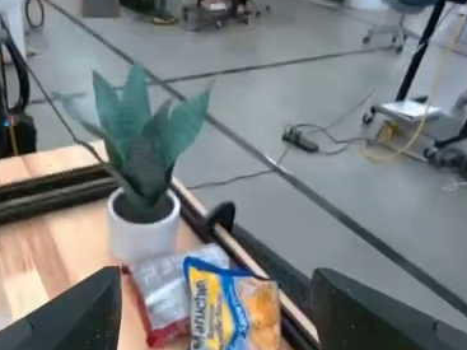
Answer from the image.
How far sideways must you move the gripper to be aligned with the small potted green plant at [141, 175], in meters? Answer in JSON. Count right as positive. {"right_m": -0.054}
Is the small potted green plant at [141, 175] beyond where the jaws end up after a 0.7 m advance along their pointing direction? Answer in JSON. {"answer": false}
